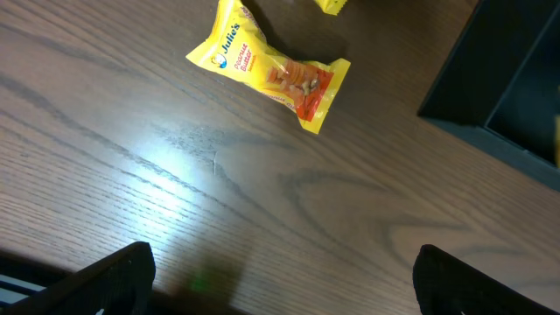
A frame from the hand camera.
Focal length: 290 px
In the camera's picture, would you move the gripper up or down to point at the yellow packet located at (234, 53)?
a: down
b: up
b: up
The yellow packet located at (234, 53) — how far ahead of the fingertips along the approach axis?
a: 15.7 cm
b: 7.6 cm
a: 15.7 cm
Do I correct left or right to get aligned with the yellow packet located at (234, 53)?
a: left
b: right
a: left
